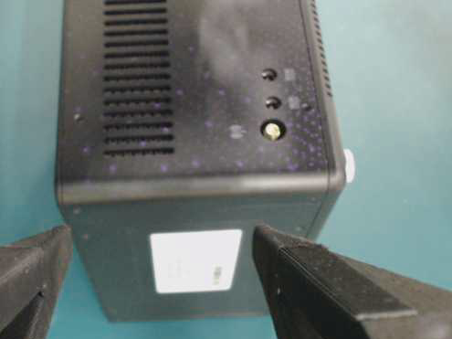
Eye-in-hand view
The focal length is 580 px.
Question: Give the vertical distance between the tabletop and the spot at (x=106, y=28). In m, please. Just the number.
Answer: 0.202

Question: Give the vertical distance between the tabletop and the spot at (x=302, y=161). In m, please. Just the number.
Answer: 0.198

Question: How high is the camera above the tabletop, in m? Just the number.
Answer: 0.401

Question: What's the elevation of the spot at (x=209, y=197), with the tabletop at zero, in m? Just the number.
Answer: 0.189

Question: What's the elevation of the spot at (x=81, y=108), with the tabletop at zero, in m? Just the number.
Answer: 0.199

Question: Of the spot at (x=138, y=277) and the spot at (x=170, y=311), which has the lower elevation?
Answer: spot at (x=170, y=311)

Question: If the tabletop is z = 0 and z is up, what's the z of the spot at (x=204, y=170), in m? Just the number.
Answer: 0.197

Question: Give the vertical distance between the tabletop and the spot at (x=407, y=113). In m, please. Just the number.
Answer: 0.000

